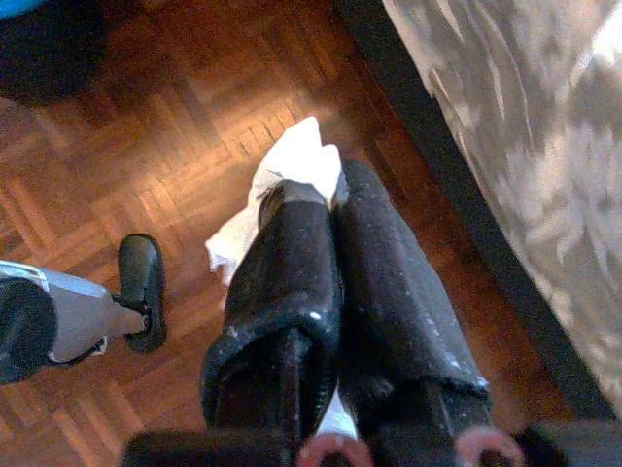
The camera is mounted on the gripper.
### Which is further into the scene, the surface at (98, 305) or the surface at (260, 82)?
the surface at (260, 82)

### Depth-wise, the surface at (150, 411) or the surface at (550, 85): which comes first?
the surface at (550, 85)

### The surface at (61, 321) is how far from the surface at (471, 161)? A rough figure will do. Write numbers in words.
forty-seven centimetres

